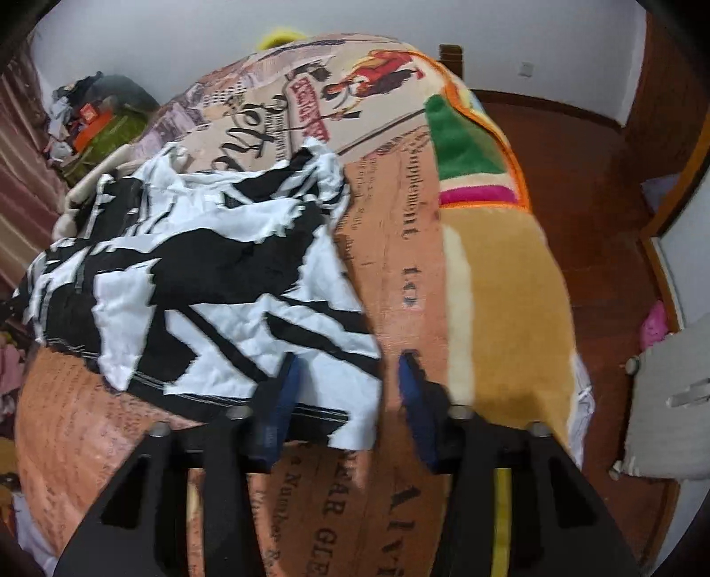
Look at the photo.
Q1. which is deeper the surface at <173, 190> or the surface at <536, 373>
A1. The surface at <173, 190>

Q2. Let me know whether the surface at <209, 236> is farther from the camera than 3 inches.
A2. Yes

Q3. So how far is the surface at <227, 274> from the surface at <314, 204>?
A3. ~2.6 inches

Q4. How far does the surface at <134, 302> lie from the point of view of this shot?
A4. ~4.6 inches

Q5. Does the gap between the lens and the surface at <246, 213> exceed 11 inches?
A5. No

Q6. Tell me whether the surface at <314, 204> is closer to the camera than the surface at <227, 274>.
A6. No

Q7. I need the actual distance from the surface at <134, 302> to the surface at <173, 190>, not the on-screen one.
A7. ~9.0 inches

